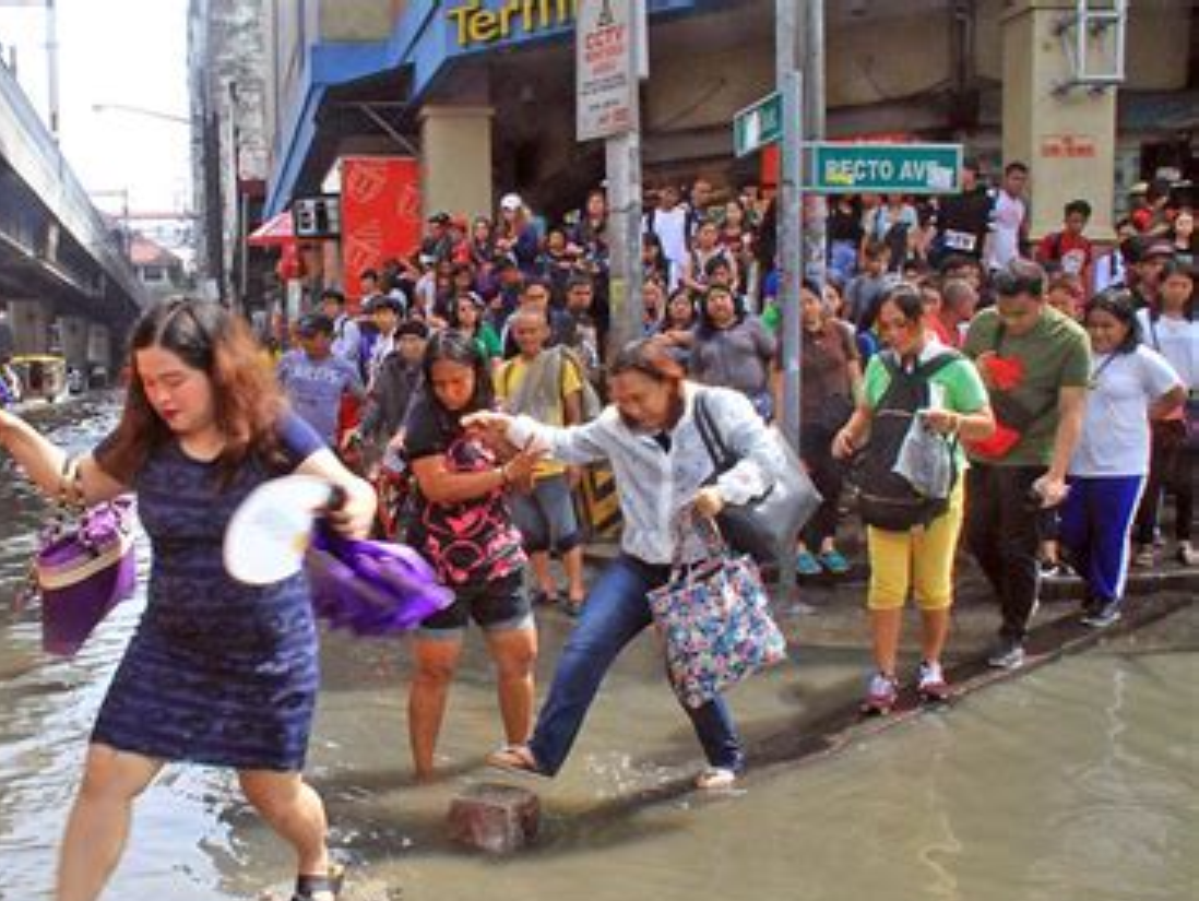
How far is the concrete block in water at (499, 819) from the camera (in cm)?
487.9
